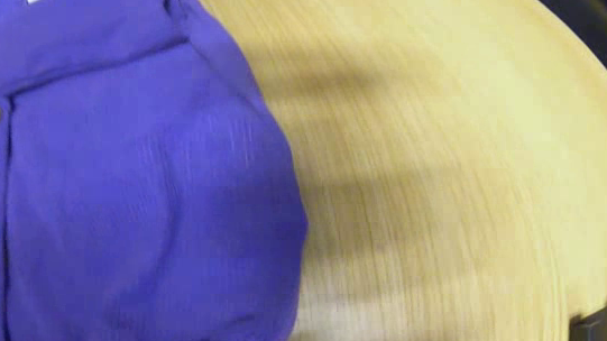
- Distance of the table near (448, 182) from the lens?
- 184 millimetres
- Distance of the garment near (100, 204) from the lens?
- 166 millimetres
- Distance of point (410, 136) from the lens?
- 194 millimetres
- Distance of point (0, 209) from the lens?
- 161 millimetres
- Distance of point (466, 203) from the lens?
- 180 millimetres
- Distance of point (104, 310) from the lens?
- 143 millimetres
